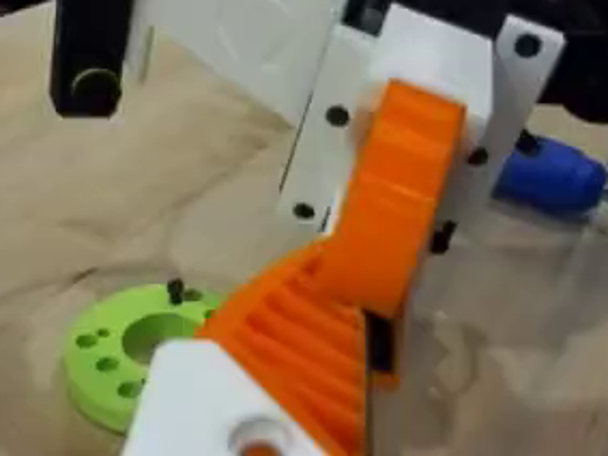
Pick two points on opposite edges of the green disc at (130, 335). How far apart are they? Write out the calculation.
Actual size ~ 7.4 cm
Endpoints: (77, 408), (167, 285)
Size in the image = sqrt((167 - 77)**2 + (408 - 285)**2) = 152 px
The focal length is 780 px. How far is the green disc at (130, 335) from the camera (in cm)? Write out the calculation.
Distance = focal length * actual size / size in the image = 780 * 7.4 / 152 = 38.0 cm
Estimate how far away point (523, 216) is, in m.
0.53
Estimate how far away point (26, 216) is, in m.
0.47
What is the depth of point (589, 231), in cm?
52.7
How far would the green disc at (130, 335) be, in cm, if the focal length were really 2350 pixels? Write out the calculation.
Distance = focal length * actual size / size in the image = 2350 * 7.4 / 152 = 114.4 cm
